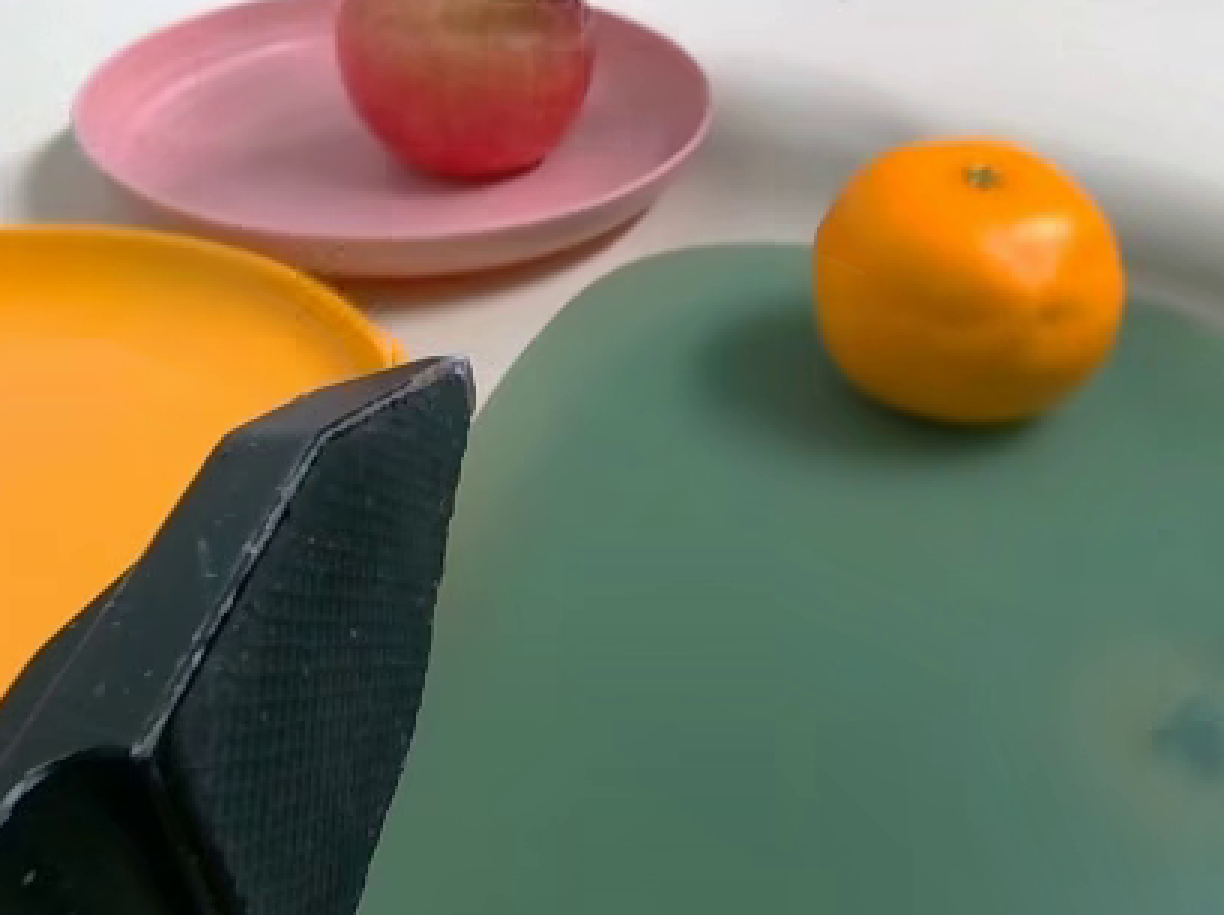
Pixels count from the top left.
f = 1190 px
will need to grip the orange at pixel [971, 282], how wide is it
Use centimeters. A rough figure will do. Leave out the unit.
7
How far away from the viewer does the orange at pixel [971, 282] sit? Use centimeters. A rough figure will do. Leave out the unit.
26
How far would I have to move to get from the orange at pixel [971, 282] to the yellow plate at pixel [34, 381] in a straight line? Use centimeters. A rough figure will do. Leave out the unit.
22
